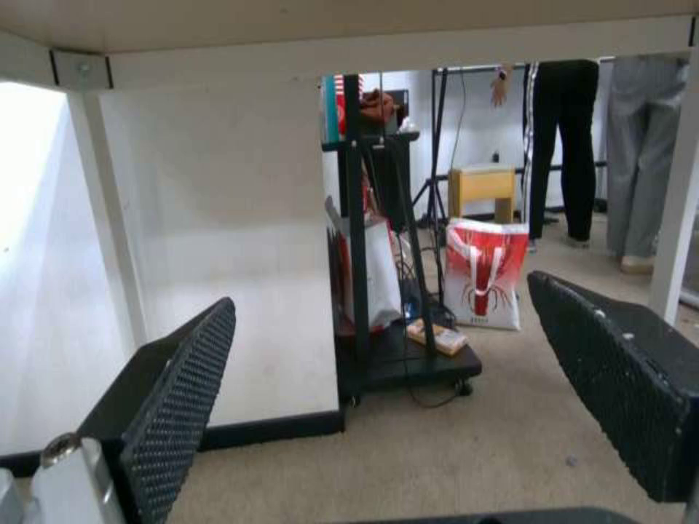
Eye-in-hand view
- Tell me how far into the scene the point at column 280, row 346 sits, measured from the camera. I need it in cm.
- ~89.7 cm
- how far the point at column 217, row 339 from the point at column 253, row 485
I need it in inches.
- ~32.9 in
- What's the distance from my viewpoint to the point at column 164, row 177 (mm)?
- ~781 mm
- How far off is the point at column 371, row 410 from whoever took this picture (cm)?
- ~102.6 cm
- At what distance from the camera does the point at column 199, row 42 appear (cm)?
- ~60.4 cm
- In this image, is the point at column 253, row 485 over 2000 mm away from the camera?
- Nope
